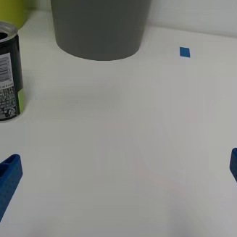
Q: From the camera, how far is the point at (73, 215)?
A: Relative to the camera, the point at (73, 215) sits at a depth of 25.6cm.
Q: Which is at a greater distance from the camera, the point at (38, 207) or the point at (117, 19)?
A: Of the point at (38, 207) and the point at (117, 19), the more distant from the viewpoint is the point at (117, 19).
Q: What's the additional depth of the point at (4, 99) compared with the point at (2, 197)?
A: The depth of the point at (4, 99) exceeds that of the point at (2, 197) by 18.5cm.
